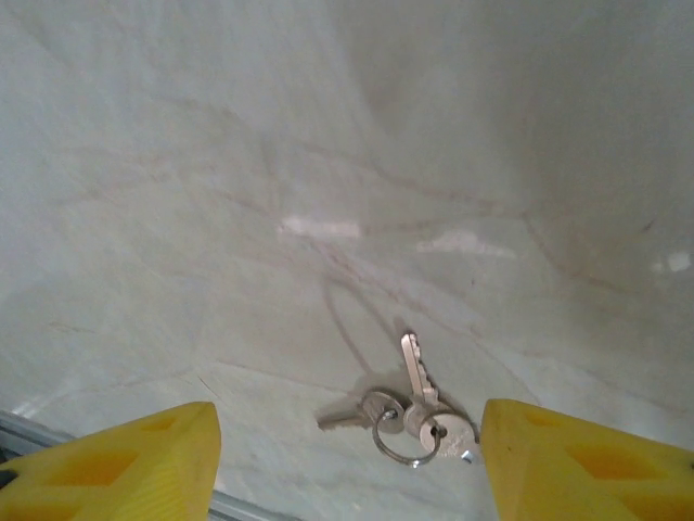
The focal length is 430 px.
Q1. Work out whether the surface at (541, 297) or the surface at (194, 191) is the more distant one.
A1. surface at (194, 191)

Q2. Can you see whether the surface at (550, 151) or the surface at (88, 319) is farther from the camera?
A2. surface at (88, 319)

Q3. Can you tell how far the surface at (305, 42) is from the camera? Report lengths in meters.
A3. 0.095

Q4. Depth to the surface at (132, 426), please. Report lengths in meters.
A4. 0.078

